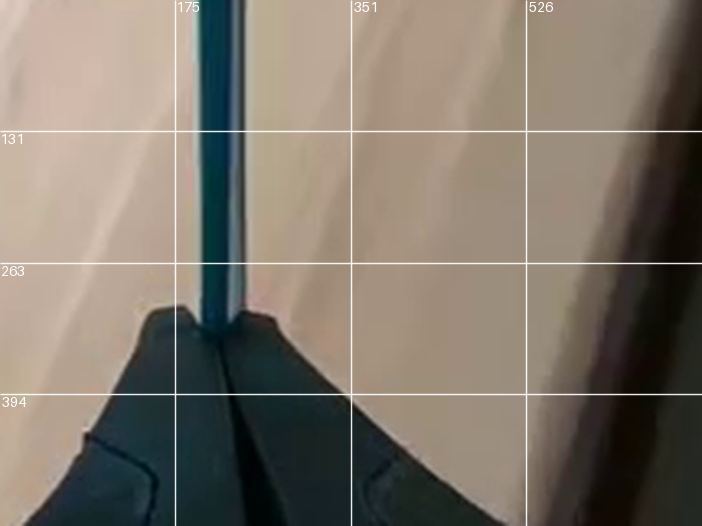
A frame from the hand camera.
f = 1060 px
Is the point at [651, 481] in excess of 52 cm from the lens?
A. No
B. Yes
A
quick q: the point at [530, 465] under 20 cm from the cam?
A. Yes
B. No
B
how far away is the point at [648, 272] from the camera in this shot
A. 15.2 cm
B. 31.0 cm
B
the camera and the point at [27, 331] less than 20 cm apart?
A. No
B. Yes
A
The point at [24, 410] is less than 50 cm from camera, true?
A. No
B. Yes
B
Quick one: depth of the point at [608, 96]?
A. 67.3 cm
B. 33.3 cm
B
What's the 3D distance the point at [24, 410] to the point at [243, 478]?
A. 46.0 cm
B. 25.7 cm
B
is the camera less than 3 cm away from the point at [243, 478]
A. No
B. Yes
A
